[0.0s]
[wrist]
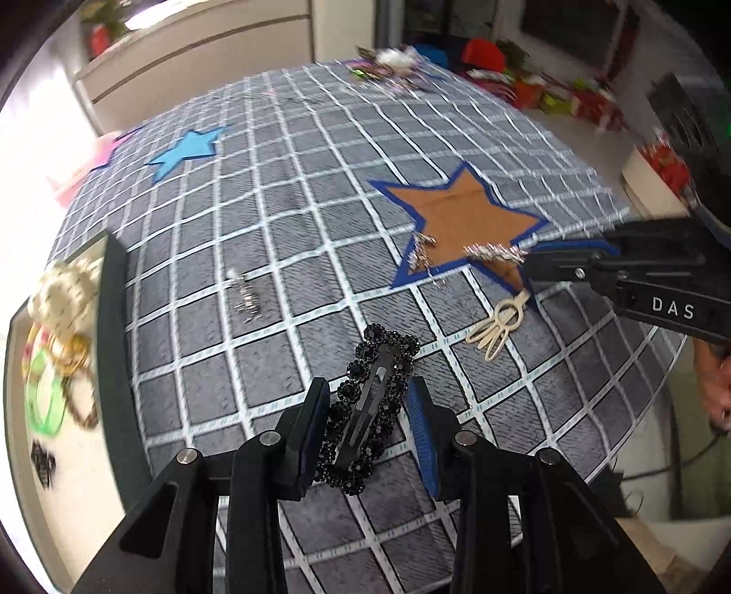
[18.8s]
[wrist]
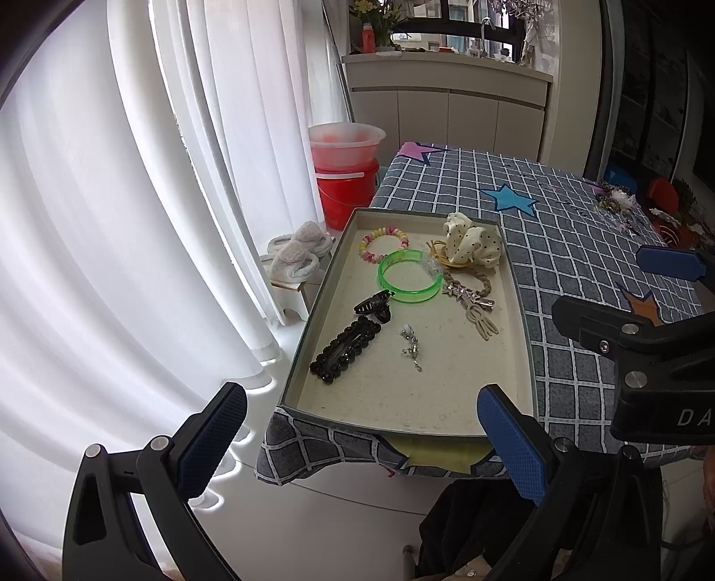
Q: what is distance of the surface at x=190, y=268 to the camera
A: Its depth is about 48.0 cm.
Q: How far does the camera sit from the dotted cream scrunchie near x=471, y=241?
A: Maybe 29.0 cm.
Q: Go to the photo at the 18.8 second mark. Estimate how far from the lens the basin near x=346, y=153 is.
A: The basin near x=346, y=153 sits about 101.5 cm away.
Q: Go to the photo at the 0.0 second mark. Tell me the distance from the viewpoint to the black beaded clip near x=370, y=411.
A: 12.0 cm, roughly.
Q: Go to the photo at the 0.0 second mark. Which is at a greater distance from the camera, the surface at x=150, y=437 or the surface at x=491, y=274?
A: The surface at x=491, y=274 is more distant.
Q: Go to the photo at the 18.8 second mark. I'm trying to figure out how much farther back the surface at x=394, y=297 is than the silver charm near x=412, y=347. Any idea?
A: The surface at x=394, y=297 is farther by 4.4 cm.
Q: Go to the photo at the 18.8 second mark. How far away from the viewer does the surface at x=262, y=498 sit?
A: I'd estimate 64.1 cm.
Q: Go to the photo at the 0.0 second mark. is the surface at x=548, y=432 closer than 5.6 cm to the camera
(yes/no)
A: no
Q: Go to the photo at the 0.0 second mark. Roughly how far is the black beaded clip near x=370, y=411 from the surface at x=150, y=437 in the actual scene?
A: I'd say 13.7 cm.
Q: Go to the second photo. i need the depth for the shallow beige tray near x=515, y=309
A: It's roughly 26.0 cm from the lens.
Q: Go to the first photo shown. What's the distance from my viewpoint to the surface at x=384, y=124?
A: About 26.6 cm from the camera.
